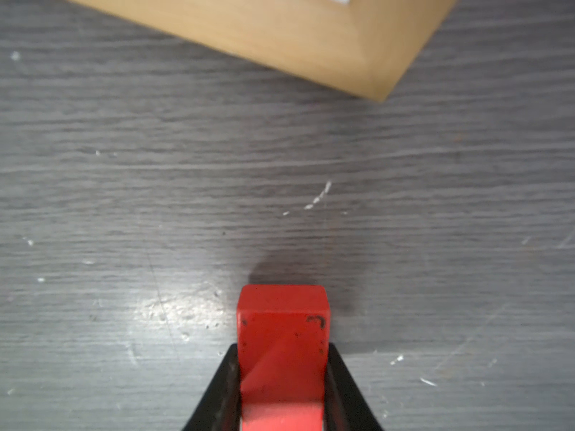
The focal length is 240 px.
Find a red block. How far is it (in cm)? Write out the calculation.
Pixel: (284, 316)
Edges: (238, 357), (327, 357)
Size in the image = 327 - 238 = 89 px
Actual size ≈ 2.9 cm
Distance = focal length · actual size / size in the image = 240 · 2.9 / 89 = 7.8 cm
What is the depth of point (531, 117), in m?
0.074
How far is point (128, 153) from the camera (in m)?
0.080
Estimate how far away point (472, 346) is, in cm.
9.5
